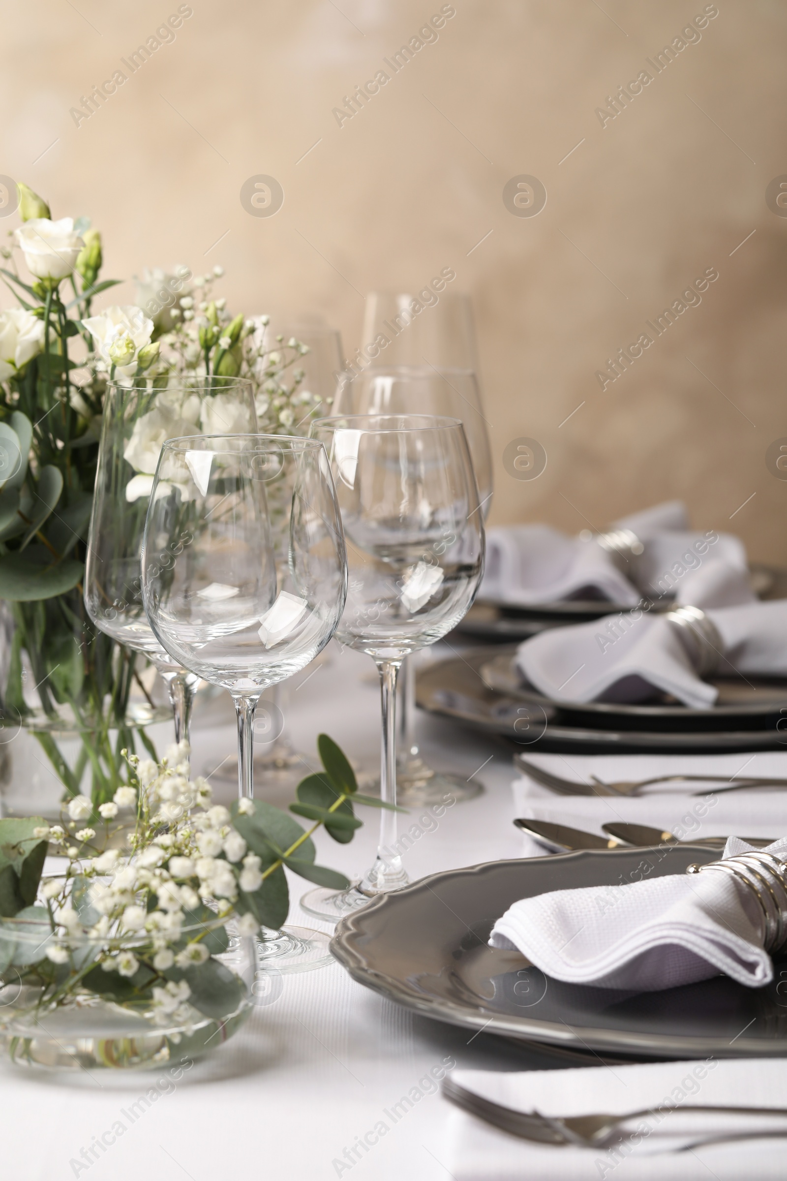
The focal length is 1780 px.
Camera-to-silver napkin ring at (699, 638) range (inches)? 41 inches
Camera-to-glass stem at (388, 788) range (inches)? 30 inches
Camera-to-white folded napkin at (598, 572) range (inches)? 51 inches
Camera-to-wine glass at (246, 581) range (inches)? 27 inches
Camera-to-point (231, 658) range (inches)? 27 inches
